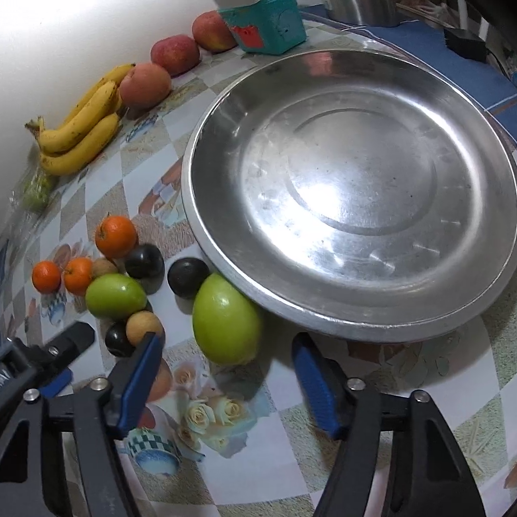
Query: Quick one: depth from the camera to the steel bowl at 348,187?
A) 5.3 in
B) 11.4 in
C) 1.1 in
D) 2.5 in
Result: A
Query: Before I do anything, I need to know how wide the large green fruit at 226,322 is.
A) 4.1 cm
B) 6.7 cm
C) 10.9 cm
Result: A
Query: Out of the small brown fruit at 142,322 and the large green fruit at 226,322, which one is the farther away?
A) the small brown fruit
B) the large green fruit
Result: A
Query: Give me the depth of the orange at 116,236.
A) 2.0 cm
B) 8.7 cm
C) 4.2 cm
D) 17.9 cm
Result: D
